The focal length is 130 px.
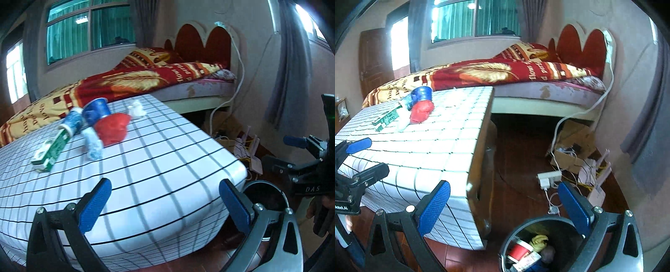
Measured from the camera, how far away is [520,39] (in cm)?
150.1

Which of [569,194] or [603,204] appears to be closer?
[569,194]

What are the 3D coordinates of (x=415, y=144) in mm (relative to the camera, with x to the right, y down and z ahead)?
(-182, 0, 218)

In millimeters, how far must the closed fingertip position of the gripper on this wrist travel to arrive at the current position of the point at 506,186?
551

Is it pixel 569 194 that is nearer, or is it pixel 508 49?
pixel 569 194

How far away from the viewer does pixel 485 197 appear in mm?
497

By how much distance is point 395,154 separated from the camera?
19.2cm

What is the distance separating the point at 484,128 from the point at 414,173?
0.557 feet

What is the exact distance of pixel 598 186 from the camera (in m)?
0.56

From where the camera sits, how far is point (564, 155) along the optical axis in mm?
682

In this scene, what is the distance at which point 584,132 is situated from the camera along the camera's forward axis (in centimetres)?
79.1

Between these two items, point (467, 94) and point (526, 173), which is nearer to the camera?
point (467, 94)

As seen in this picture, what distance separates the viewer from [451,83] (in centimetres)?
56.3

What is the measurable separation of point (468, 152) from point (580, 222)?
17.9cm

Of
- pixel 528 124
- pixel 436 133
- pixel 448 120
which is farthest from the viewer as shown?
pixel 528 124

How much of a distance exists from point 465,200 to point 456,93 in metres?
0.34

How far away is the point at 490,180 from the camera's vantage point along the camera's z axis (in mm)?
571

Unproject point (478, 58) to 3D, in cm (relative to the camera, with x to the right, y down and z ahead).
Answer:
(-39.6, -134.3, 166.4)

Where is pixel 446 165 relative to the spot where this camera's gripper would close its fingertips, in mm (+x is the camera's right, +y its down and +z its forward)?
(-87, -5, 48)

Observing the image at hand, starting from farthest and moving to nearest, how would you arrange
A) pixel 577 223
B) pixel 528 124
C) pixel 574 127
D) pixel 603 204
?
pixel 528 124
pixel 574 127
pixel 603 204
pixel 577 223

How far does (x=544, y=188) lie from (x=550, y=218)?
320mm

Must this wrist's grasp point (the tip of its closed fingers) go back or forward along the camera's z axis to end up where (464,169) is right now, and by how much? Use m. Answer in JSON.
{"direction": "forward", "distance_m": 0.043}

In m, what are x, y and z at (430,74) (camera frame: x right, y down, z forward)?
(-0.414, -0.394, 0.561)

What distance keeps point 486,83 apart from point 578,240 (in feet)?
2.38

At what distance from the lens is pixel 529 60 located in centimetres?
111.0

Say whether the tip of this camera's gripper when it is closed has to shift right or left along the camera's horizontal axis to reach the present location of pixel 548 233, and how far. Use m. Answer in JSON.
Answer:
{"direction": "right", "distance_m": 0.159}

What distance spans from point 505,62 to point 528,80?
16.8 cm
